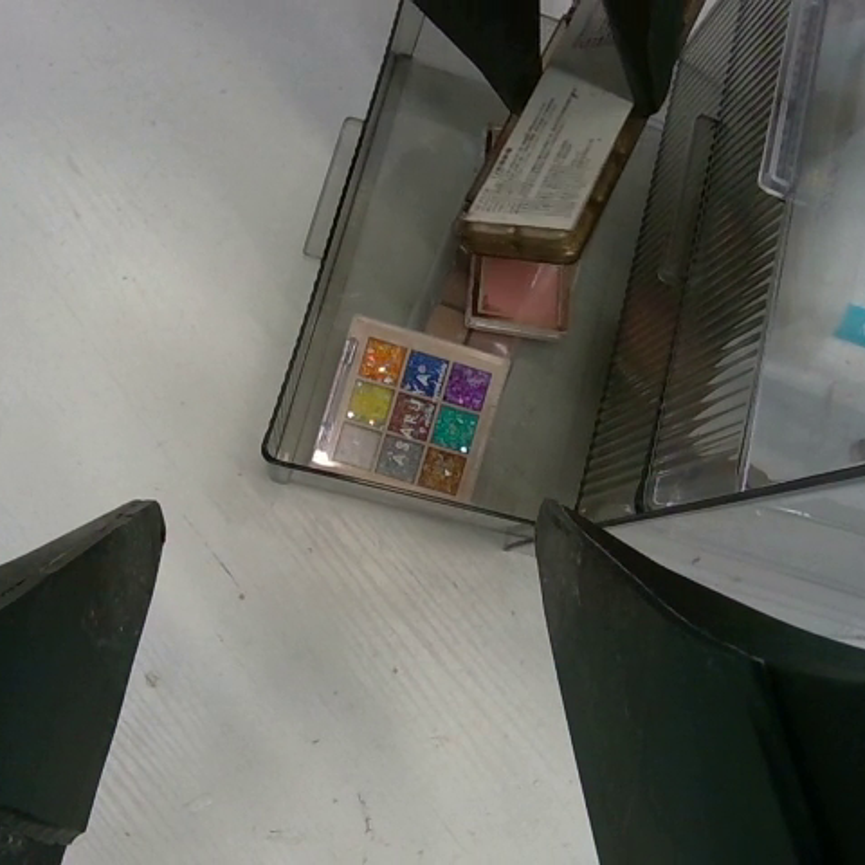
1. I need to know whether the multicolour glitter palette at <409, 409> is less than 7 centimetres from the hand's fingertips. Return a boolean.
False
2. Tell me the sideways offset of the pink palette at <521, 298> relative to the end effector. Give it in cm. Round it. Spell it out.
Seven centimetres right.
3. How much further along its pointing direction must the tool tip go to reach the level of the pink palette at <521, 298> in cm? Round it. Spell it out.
Seventeen centimetres.
